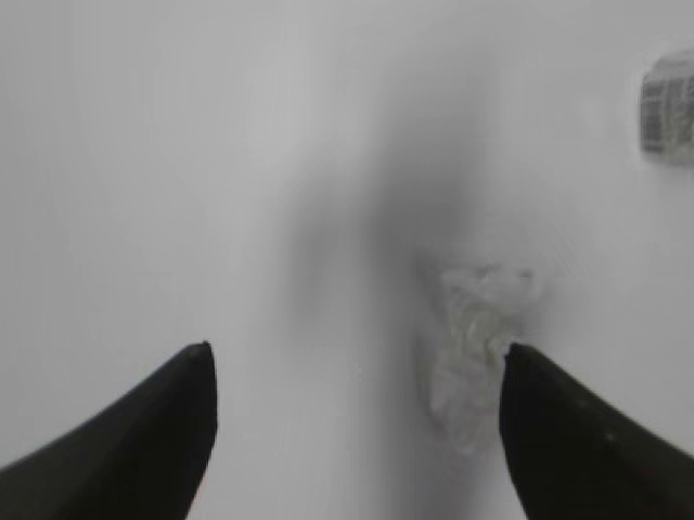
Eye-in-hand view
Q1. More than 20 cm between the camera and the spot at pixel (307, 468)? Yes or no?
A1. yes

Q2. How far is the spot at pixel (667, 194) from the spot at pixel (593, 346)?
A2. ~8.1 cm

Q3. Camera distance of the spot at pixel (336, 264)?
A3. ~26.4 cm

Q4. Tell me the distance from the viewpoint to the spot at pixel (413, 185).
A4. ~25.5 cm

Q5. Estimate the camera's range to the spot at pixel (318, 441).
A5. ~28.5 cm

